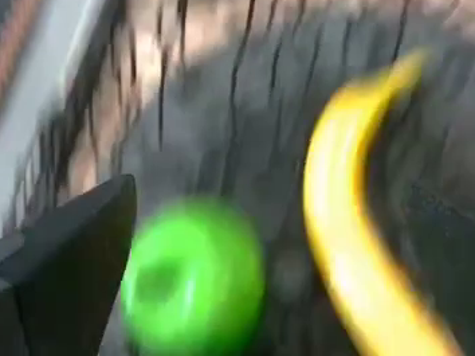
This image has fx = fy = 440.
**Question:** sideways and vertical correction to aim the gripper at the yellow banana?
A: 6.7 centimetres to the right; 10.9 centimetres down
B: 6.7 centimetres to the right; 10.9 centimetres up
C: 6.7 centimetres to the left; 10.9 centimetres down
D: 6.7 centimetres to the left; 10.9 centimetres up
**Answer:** A

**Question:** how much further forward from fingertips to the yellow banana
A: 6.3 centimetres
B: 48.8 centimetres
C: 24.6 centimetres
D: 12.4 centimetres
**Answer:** A

